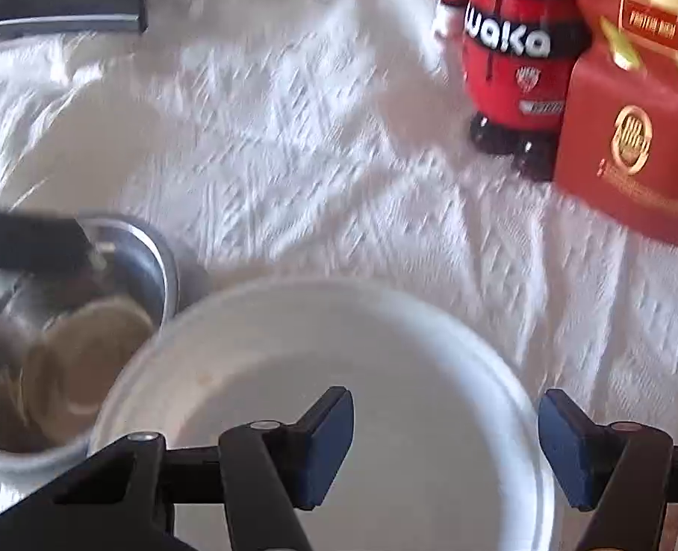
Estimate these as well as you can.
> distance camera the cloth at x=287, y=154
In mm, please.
431 millimetres
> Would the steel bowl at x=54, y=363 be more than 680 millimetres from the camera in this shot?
no
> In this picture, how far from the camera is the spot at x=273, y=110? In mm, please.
455 millimetres
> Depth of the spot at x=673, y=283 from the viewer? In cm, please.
31.6 centimetres
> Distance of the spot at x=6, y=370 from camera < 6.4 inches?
no
